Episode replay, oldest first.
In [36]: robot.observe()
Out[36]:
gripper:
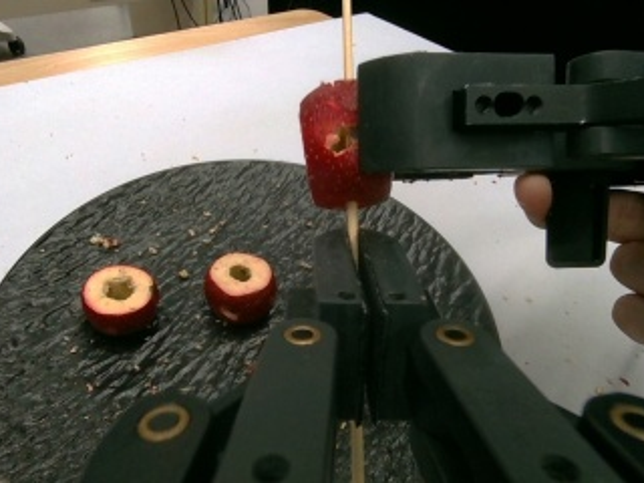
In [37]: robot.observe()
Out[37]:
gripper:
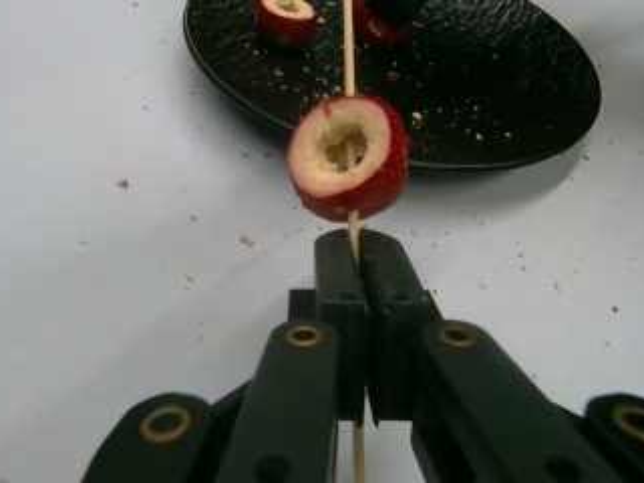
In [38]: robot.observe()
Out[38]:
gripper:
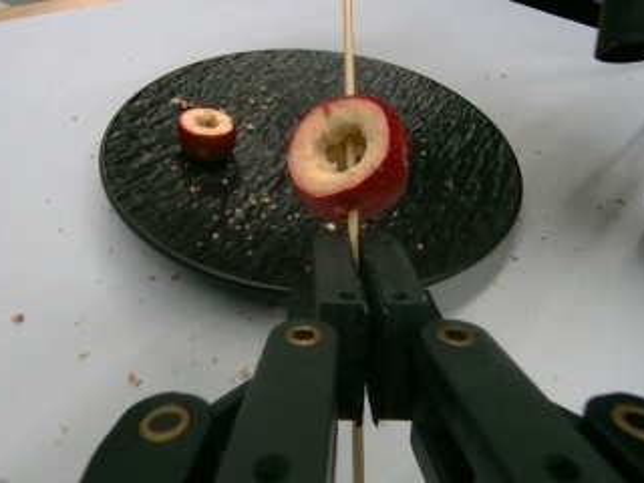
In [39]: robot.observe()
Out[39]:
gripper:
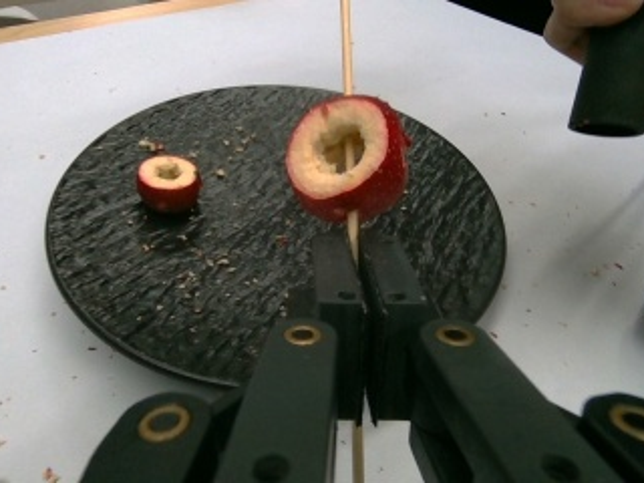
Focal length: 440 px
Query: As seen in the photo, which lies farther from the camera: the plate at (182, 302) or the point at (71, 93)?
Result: the point at (71, 93)
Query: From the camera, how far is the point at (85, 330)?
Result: approximately 17.1 centimeters
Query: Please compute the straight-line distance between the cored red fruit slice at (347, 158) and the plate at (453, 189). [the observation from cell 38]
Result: approximately 14.0 centimeters
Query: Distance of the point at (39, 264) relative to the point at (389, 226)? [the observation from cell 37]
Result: approximately 12.4 centimeters
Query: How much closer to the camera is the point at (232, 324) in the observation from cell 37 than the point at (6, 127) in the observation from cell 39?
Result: 12.6 centimeters
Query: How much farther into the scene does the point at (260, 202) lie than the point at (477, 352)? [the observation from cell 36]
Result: approximately 17.6 centimeters
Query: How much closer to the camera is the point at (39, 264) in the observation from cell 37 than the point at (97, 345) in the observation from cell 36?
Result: 3.1 centimeters
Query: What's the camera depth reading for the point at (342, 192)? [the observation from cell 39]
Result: approximately 8.7 centimeters
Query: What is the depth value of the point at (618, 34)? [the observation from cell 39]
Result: approximately 14.5 centimeters
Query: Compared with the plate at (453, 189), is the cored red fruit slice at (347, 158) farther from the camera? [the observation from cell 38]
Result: no
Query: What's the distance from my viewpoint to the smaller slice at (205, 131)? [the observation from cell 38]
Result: approximately 20.9 centimeters
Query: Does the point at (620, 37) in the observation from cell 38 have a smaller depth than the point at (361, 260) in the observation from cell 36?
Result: no
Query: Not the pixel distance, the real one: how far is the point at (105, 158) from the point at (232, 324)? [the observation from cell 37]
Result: approximately 9.1 centimeters
